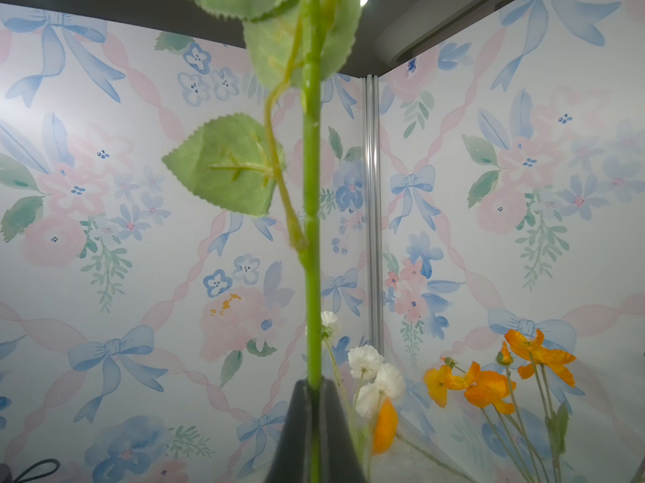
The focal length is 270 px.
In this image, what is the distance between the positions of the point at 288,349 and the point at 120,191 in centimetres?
52.6

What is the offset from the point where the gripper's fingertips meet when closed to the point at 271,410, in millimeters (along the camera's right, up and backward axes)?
(-138, -382, -642)

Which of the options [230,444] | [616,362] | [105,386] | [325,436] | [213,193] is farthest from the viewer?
[230,444]

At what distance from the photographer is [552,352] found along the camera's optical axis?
1.254 ft

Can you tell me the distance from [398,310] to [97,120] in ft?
2.702

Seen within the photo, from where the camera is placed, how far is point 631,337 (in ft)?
1.373

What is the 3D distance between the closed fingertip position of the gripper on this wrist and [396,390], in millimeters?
323

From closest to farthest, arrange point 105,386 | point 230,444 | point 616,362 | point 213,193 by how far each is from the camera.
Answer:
point 213,193, point 616,362, point 105,386, point 230,444

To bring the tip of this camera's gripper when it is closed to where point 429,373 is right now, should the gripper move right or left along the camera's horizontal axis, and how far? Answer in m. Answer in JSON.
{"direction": "right", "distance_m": 0.222}

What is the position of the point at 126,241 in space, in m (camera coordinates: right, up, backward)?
(-0.387, 0.001, -0.522)

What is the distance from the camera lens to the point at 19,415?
478 mm

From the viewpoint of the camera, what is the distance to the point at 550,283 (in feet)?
1.629

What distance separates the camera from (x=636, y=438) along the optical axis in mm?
424

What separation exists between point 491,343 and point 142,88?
0.858 metres

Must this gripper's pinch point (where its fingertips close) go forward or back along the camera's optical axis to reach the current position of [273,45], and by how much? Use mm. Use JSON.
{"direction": "back", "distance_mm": 19}

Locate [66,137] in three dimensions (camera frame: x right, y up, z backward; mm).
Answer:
(-452, 173, -463)

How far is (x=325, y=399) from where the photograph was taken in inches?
3.14

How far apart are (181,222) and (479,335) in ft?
2.269

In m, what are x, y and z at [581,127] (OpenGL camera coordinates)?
(0.410, 0.169, -0.442)

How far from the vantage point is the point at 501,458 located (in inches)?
23.42

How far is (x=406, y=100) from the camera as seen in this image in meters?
0.711

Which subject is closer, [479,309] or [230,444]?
[479,309]

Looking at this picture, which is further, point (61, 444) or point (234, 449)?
point (234, 449)

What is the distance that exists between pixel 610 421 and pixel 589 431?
0.040 meters

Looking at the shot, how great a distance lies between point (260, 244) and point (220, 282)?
0.123 meters

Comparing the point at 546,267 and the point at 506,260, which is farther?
the point at 506,260

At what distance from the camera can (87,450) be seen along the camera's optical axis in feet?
1.754
